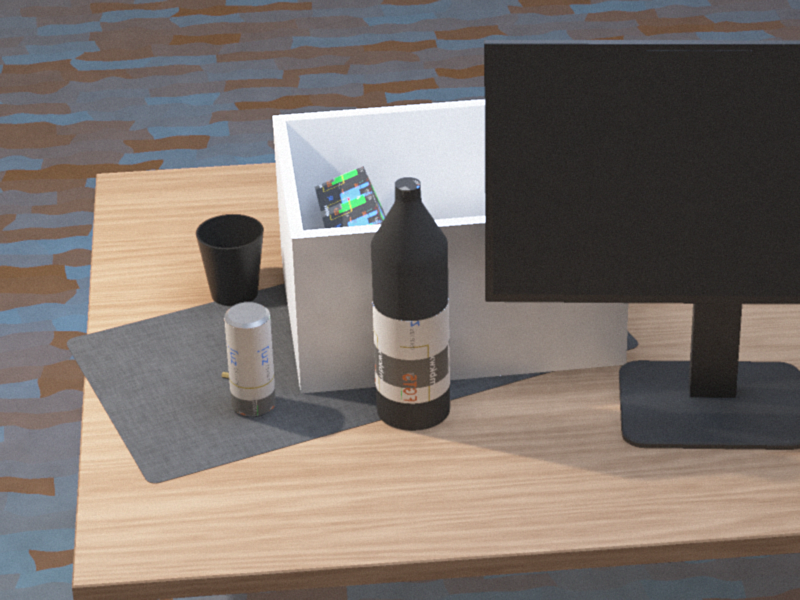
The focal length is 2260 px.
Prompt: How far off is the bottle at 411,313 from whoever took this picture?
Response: 2.57 m.

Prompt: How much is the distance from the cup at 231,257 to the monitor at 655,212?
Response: 0.59 m.

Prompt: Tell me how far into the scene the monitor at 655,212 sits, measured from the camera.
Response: 2.54 m.

